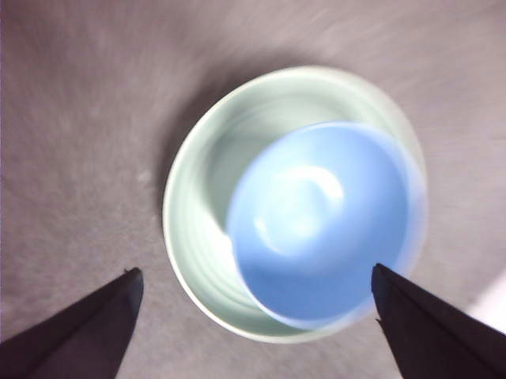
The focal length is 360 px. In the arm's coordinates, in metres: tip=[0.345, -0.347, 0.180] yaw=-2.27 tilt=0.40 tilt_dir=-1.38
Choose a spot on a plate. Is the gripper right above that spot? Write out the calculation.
Plate: pixel (201, 185)
Spot straight below the gripper: (209, 219)
Gap right in the picture: about -0.006 m
Gap up in the picture: about 0.026 m
Picture right, in the arm's axes = (cos(yaw), sin(yaw)) = (cos(-2.27), sin(-2.27)) = (-0.644, -0.765)
Picture up, in the arm's axes = (-sin(yaw), cos(yaw)) = (0.765, -0.644)
Move = gap right * picture right + gap up * picture up = -0.006 * (-0.644, -0.765) + 0.026 * (0.765, -0.644) = (0.024, -0.012) m
New position = tip + move = (0.345, -0.347) + (0.024, -0.012) = (0.369, -0.359) m
Length of the move = sqrt(0.024^2 + (-0.012)^2) = 0.027 m
Lined up (within 0.02 m)? 0.027 >= 0.02, so no
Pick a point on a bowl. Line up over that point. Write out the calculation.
Bowl: pixel (317, 220)
Spot straight below the gripper: (209, 219)
Gap right in the picture: about 0.088 m
Gap up in the picture: about -0.005 m
Picture right, in the arm's axes = (cos(yaw), sin(yaw)) = (cos(-2.27), sin(-2.27)) = (-0.644, -0.765)
Picture up, in the arm's axes = (-sin(yaw), cos(yaw)) = (0.765, -0.644)
Move = gap right * picture right + gap up * picture up = 0.088 * (-0.644, -0.765) + (-0.005) * (0.765, -0.644) = (-0.060, -0.064) m
New position = tip + move = (0.345, -0.347) + (-0.060, -0.064) = (0.285, -0.411) m
Length of the move = sqrt((-0.060)^2 + (-0.064)^2) = 0.088 m
Lined up to begin with (within 0.02 m)? 0.088 >= 0.02, so no
